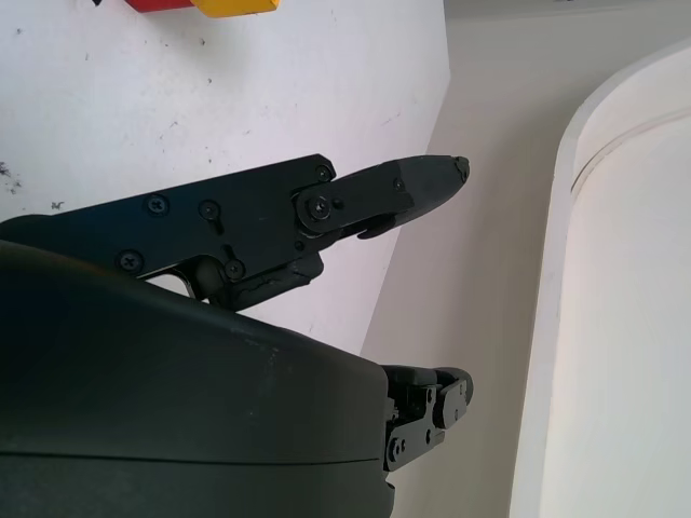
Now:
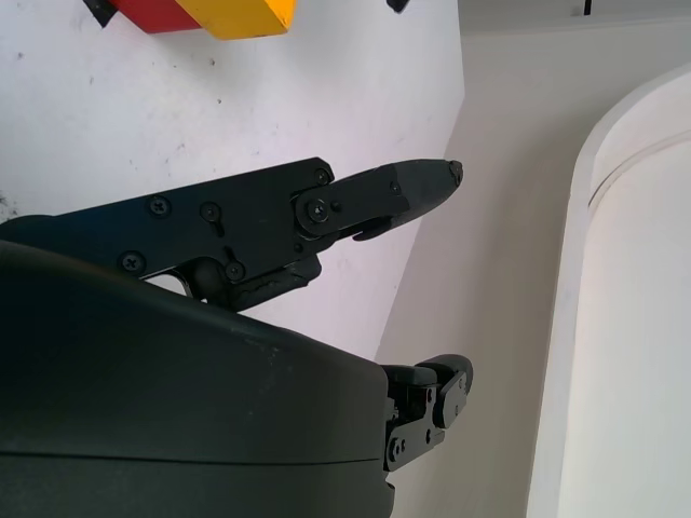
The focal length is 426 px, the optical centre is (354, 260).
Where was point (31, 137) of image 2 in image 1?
[31, 111]
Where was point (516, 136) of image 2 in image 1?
[501, 121]
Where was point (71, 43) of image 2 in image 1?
[67, 20]
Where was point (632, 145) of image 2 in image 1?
[613, 129]
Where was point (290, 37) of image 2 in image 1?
[280, 15]
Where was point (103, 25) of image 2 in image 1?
[96, 3]
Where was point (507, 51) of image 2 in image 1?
[493, 35]
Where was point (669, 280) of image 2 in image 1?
[647, 259]
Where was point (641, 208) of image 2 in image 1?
[621, 191]
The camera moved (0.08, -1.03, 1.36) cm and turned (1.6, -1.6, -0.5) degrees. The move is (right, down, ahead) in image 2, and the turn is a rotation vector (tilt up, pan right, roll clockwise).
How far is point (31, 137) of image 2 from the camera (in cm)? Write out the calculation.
In image 1: (31, 111)
Lens distortion: small
Corrected for the turn = (31, 111) rotated by (-1.6, 1.6, 0.5) degrees = (53, 124)
Parallax in x = 53 - 31 = 22 px
Pixels from centre = 53 - 354 = -301 px
Depth = (focal length * move right - pixels from centre * move ahead) / parallax = (426 * 0.08 - (-301) * 1.36) / 22 = (34.08 - (-409.36)) / 22 = 443.44 / 22 = 20.2 cm
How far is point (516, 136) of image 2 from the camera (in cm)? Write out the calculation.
In image 1: (501, 121)
Lens distortion: small
Corrected for the turn = (501, 121) rotated by (-1.6, 1.6, 0.5) degrees = (514, 134)
Parallax in x = 514 - 516 = -2 px, too small to triangulate
Depth: about 121.0 cm
